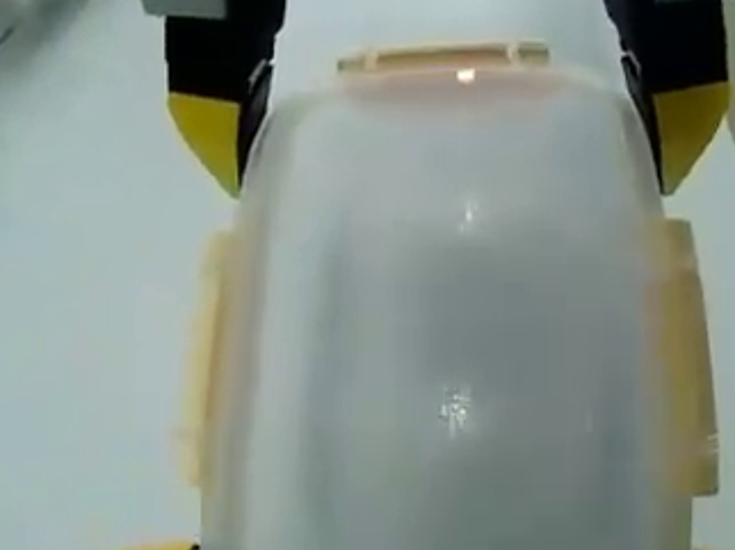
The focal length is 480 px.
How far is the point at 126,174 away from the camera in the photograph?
0.847ft

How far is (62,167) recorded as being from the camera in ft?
0.940

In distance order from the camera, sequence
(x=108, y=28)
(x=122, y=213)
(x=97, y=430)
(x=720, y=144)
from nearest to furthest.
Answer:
(x=720, y=144), (x=97, y=430), (x=122, y=213), (x=108, y=28)

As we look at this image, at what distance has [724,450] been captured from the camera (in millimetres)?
129

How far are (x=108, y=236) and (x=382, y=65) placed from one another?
0.187 metres

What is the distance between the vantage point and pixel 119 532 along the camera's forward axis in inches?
6.96

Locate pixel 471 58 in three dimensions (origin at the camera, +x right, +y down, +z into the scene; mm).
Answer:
(28, -64, 130)

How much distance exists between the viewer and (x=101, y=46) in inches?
13.67

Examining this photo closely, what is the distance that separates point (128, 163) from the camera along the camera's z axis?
26.2cm

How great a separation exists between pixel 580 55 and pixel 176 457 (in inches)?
10.50

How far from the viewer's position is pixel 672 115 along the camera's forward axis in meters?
0.093

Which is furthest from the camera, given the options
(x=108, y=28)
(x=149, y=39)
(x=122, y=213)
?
(x=108, y=28)

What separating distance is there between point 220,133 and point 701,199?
0.185 m

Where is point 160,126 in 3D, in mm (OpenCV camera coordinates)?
(-127, -91, 266)

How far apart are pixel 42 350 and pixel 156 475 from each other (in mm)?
115

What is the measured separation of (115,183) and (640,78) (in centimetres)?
27.0

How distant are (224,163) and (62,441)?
179 mm

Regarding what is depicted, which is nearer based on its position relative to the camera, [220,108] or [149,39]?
[220,108]

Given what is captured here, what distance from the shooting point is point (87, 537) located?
0.180m

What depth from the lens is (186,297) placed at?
21.1 centimetres

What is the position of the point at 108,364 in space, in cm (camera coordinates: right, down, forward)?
(-12.9, 3.9, 21.0)

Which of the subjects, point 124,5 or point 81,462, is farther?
point 124,5

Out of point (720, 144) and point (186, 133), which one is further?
point (720, 144)
